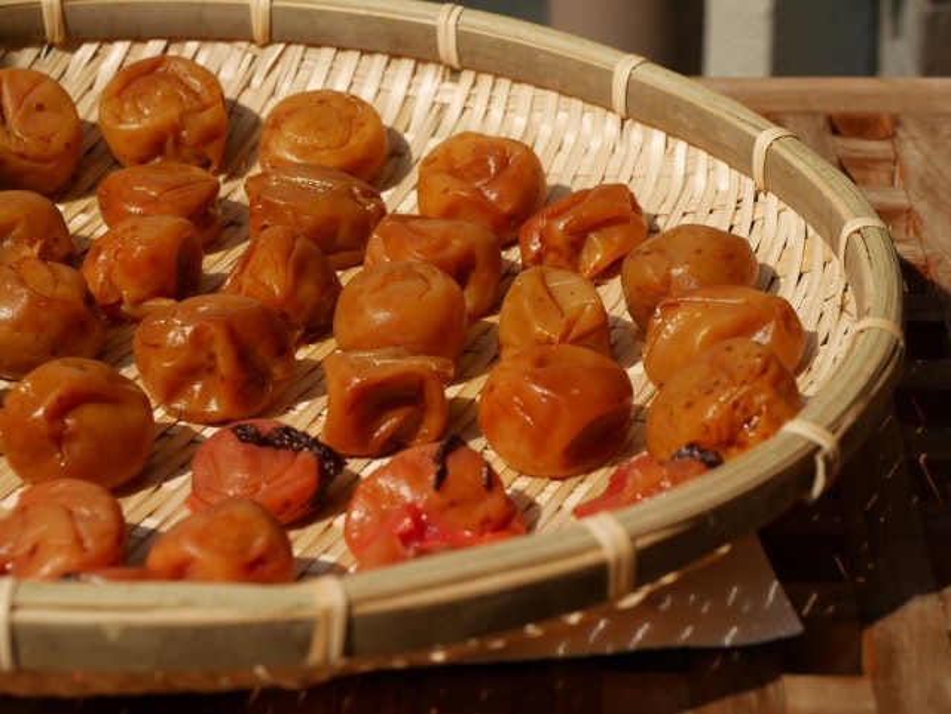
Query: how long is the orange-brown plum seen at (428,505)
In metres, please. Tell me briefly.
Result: Lengthwise, the orange-brown plum seen at (428,505) comes in at around 0.038m.
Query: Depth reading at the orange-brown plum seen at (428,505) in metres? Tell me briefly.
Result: The depth of the orange-brown plum seen at (428,505) is 0.548m.
